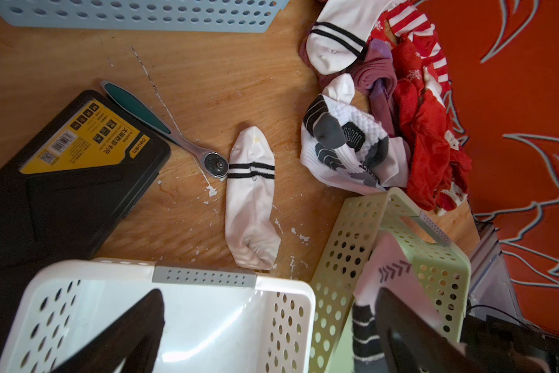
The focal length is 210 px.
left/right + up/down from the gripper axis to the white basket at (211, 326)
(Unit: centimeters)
Left by 6.3cm / down by 15.5cm

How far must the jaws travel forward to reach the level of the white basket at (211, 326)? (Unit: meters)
~0.077m

